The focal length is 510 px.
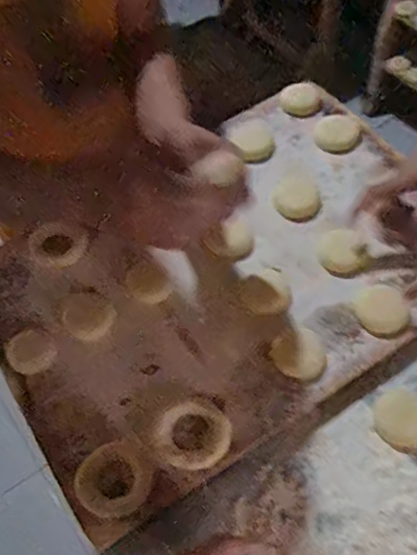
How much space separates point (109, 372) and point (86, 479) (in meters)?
0.12

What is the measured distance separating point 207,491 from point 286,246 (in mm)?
331

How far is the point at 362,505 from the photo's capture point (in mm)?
503

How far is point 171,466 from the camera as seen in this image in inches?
20.49

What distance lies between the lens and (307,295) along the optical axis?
642 mm

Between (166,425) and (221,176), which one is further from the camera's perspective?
(166,425)

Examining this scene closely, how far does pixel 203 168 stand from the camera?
472mm

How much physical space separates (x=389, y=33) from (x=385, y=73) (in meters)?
0.20

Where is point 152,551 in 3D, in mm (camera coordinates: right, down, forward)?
(-58, 283, 494)

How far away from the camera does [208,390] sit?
566mm

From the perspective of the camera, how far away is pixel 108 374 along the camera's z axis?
58.0 cm

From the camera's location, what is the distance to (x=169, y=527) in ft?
1.65

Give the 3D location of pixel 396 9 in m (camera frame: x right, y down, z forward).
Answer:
(0.619, -0.873, 1.800)

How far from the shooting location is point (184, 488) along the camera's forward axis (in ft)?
1.68

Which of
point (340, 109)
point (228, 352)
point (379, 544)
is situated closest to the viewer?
point (379, 544)

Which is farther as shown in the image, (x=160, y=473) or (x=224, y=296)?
(x=224, y=296)

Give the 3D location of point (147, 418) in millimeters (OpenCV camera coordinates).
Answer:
(-68, 157, 551)

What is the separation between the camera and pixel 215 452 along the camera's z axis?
20.62 inches

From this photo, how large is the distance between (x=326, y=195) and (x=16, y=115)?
0.42 m

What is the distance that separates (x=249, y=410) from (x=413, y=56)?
1.79 metres

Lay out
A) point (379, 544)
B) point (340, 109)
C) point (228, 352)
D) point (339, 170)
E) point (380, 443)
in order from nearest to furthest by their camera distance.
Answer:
point (379, 544) < point (380, 443) < point (228, 352) < point (339, 170) < point (340, 109)

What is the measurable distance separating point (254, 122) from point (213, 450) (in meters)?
0.48
